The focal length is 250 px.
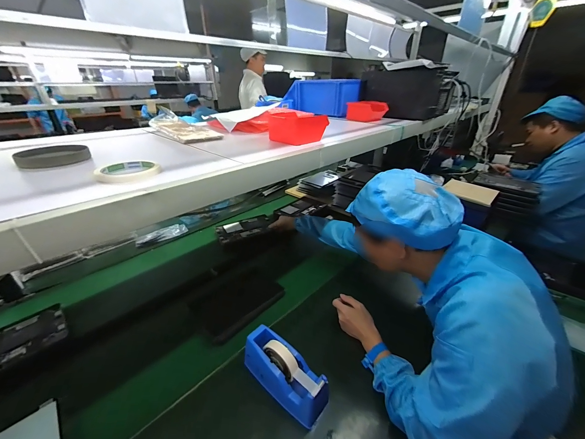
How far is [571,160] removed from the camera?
144.5 cm

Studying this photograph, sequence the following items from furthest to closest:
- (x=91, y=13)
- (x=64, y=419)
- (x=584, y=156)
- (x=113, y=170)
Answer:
(x=584, y=156) → (x=91, y=13) → (x=64, y=419) → (x=113, y=170)

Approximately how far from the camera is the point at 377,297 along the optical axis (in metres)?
0.945

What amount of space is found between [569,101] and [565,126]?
0.467ft

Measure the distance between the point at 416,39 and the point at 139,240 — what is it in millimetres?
2591

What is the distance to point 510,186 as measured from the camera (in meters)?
1.480

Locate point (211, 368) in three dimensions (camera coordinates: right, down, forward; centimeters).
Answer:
(-19.4, 35.7, 59.9)

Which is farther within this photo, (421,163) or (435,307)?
(421,163)

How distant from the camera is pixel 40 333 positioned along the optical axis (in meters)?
0.662

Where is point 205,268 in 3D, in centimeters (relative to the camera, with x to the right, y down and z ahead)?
(-32.5, 18.4, 93.4)

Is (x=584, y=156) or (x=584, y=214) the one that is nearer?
(x=584, y=156)

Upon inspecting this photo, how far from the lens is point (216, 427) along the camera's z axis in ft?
1.821

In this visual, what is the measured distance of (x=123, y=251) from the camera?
102.9cm

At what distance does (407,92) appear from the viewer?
1093 millimetres

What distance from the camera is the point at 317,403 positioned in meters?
0.485

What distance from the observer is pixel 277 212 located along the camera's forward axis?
51.90 inches

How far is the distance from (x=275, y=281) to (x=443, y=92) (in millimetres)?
1181

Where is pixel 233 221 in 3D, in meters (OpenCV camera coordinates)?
(-0.289, 0.010, 1.226)

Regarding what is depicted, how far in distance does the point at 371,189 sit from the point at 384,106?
0.693 m

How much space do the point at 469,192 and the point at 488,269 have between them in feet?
3.279

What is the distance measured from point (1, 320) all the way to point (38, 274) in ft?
0.550

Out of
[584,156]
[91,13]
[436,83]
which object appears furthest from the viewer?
[584,156]

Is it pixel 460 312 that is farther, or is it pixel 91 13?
pixel 91 13
